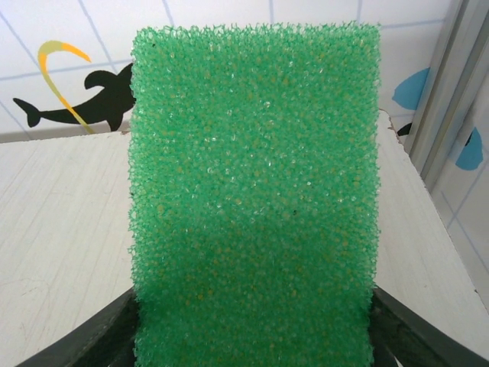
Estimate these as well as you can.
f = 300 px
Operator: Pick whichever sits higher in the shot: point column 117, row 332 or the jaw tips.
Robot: the jaw tips
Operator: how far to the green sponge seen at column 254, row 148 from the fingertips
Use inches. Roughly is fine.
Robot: 2
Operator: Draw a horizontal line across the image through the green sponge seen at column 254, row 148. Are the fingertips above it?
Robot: no
